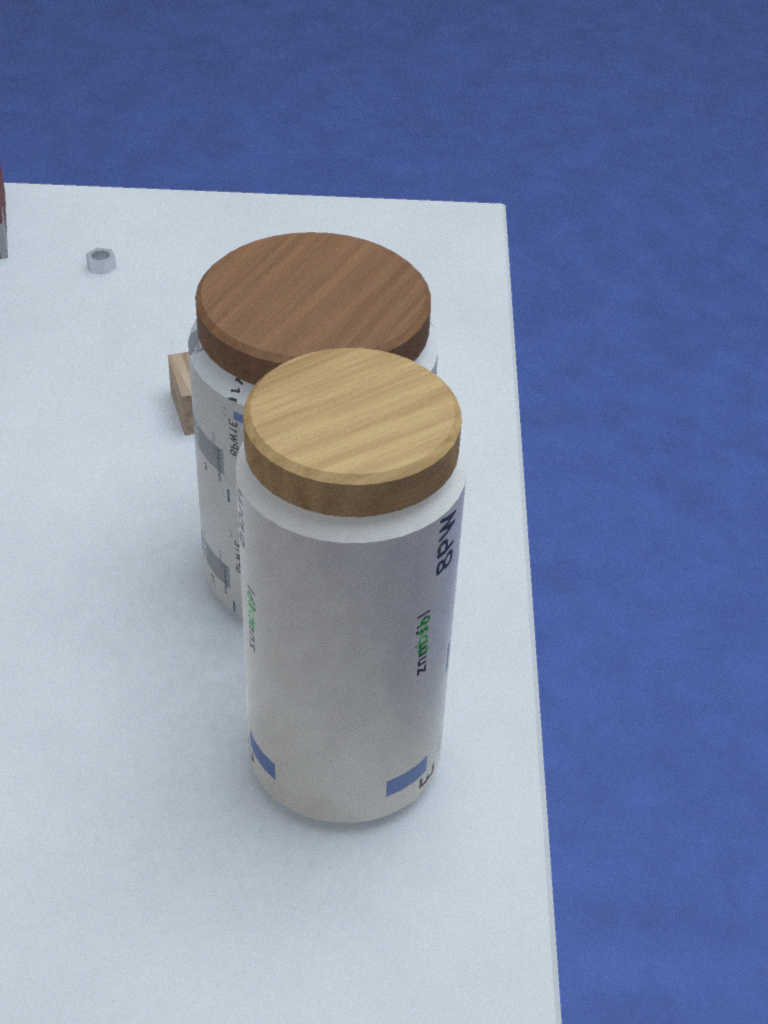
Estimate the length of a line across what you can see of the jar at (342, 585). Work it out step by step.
Actual size ≈ 6.2 cm
Edge pixels: (241, 585), (455, 585)
Apparent size = 455 − 241 = 214 px
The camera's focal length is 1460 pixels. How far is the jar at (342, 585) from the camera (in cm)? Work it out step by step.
Distance from the camera = focal length × actual size / apparent size = 1460 × 6.2 / 214 = 42.3 cm
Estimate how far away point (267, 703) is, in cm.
44.2
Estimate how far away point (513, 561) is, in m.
0.565
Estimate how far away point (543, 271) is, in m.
2.167
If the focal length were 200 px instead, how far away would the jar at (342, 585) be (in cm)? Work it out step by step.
Distance from the camera = focal length × actual size / apparent size = 200 × 6.2 / 214 = 5.8 cm
